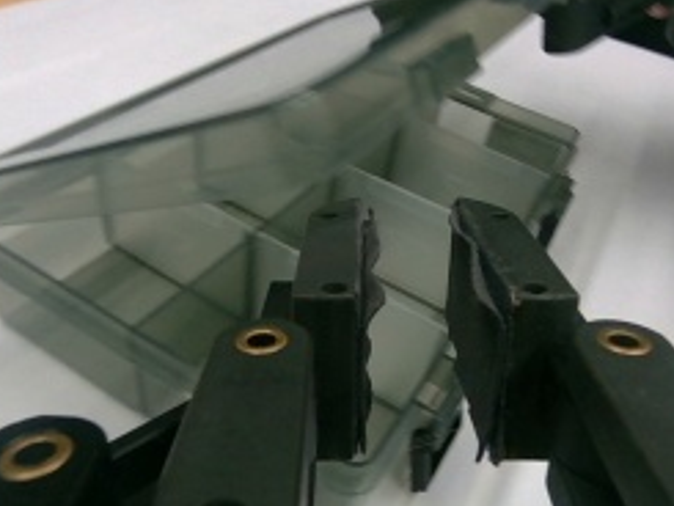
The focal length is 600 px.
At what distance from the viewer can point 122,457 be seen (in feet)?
0.227

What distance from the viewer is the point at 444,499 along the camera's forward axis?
6.44 inches

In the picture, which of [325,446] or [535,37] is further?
[535,37]

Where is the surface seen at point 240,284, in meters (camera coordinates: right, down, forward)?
(-0.029, 0.010, 0.183)

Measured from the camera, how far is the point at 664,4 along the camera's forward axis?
0.668ft

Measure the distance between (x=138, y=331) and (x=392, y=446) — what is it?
2.56 inches

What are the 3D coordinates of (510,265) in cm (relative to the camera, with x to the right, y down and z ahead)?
(2.4, 0.2, 8.2)

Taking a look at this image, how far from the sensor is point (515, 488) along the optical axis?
169 mm

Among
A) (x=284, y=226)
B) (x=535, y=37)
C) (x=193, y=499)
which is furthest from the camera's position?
(x=535, y=37)

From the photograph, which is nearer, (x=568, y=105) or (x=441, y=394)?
(x=441, y=394)

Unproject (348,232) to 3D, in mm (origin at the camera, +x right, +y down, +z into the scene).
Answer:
(2, -3, 95)

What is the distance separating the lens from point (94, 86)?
1.024 ft

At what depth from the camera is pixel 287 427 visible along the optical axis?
0.199ft

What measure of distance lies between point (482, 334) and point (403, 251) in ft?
0.419

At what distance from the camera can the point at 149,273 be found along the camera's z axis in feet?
0.702

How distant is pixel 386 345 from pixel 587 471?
132 millimetres

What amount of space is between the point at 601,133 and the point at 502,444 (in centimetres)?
32.9

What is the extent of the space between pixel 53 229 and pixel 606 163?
0.920 feet

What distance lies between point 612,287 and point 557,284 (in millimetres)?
190

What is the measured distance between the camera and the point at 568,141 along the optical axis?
0.256 meters

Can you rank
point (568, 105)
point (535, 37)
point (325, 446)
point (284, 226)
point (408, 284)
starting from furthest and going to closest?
point (535, 37) → point (568, 105) → point (408, 284) → point (284, 226) → point (325, 446)

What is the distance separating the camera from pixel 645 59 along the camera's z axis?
0.482 metres

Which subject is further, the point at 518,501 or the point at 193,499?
the point at 518,501
